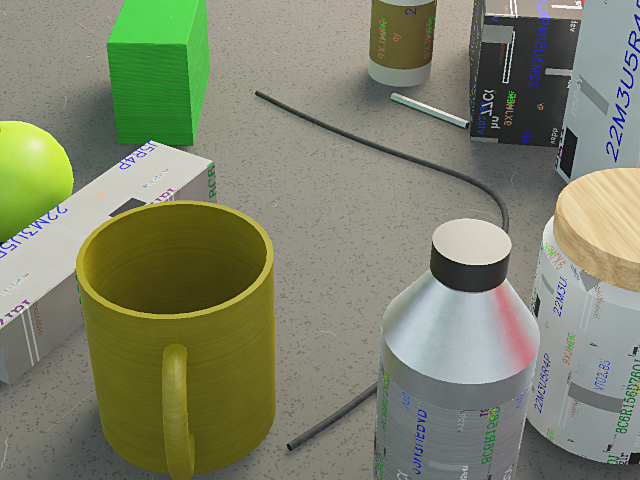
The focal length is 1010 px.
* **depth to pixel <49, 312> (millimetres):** 530
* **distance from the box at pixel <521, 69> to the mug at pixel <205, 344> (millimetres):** 359
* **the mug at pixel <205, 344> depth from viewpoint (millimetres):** 430
